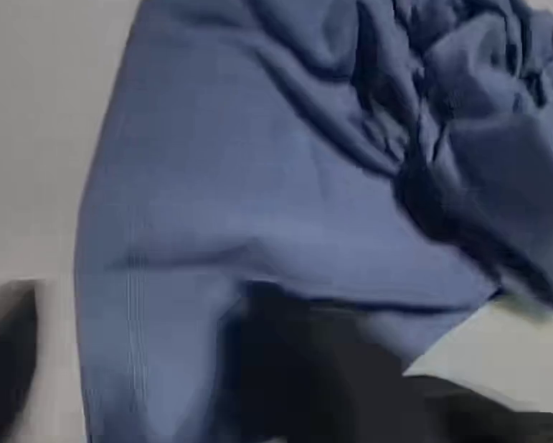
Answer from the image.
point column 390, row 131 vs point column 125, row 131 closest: Point column 125, row 131.
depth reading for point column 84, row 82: 14.1 cm.
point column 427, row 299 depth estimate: 16.9 cm.
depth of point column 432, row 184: 18.8 cm.
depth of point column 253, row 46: 18.1 cm.
